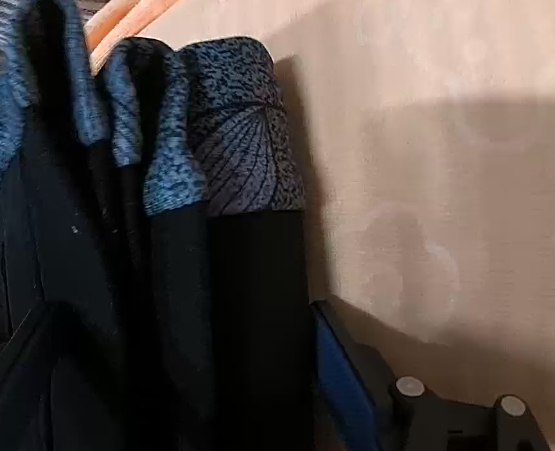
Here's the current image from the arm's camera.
> How far away does the spot at pixel (275, 301) sit from the point where this was shot? Report lengths in cm. Tell me briefly.
10.3 cm.
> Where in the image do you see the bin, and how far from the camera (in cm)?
No bin in view, so I can't say.
> What's the depth of the pants located at (160, 311) in this frame? Report lengths in cm. Tell me briefly.
Around 9.3 cm.
> Depth estimate for the waistband located at (228, 138), please. Report lengths in cm. Answer in a sentence.
It's roughly 10.4 cm from the lens.
> How far does the spot at pixel (485, 74) sit from the spot at pixel (325, 166)? Report lengths in cm. Answer in a sentence.
It comes to 6.0 cm.
